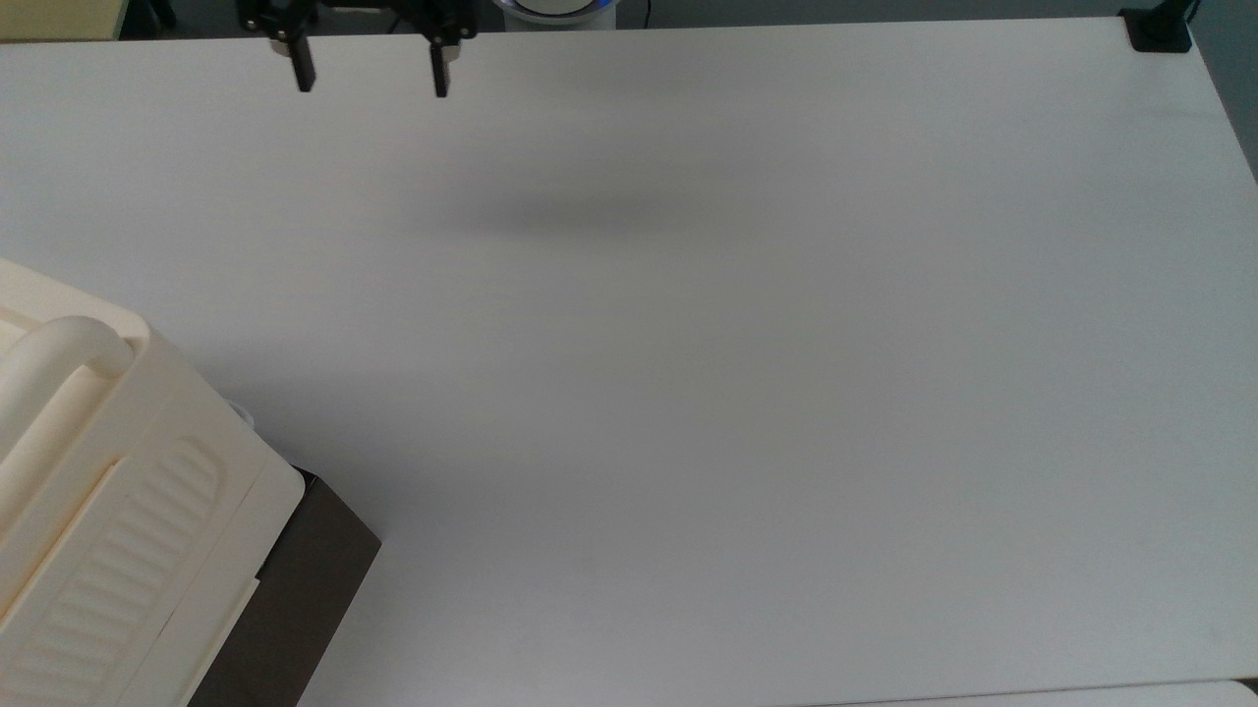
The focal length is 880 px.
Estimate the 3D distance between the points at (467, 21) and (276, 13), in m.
0.126
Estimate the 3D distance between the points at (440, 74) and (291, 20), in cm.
9.7
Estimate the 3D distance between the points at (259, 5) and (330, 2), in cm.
5.4
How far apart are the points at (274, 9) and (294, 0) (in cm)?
3.5
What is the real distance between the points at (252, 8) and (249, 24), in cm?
1.1
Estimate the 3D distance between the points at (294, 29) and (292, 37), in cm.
1.0
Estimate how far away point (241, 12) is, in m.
0.557
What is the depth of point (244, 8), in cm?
55.5
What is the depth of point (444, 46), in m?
0.578
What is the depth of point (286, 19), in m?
0.560
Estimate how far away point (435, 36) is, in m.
0.568
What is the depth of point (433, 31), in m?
0.565
